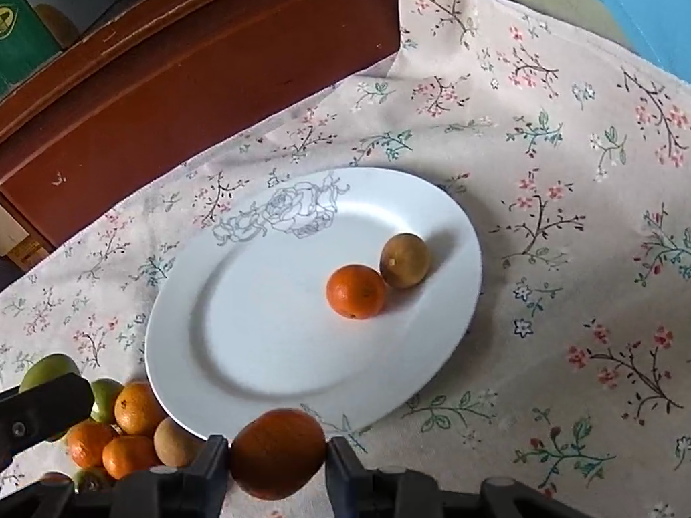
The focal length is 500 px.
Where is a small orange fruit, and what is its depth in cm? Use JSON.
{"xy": [356, 290], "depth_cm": 24.8}
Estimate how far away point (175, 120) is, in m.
0.41
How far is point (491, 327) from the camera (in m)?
0.23
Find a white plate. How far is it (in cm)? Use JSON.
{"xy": [245, 335], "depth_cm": 29.4}
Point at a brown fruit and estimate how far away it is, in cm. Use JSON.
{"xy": [279, 450], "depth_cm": 13.2}
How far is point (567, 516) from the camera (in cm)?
6.9
